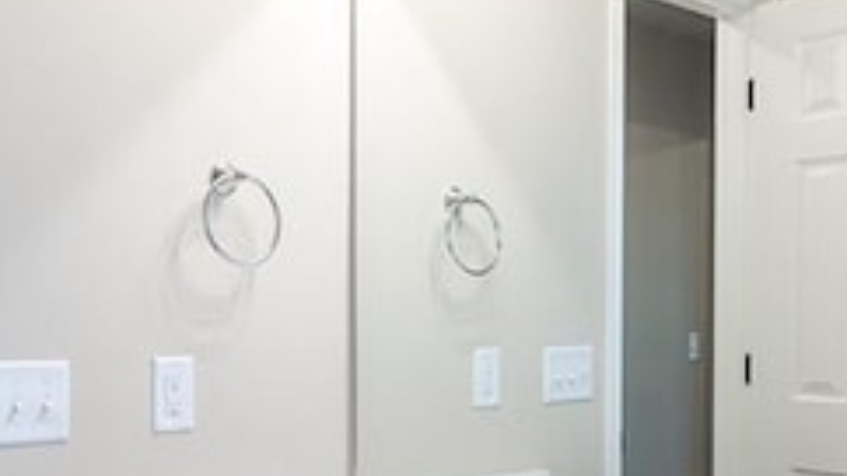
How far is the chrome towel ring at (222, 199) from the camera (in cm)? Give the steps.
Opposite edges: (241, 167), (241, 270)
Real size: about 17.5 cm
Apparent size = 270 - 167 = 103 px
Focal length: about 1060 px
Depth = focal length * real size / apparent size = 1060 * 17.5 / 103 = 180.1 cm
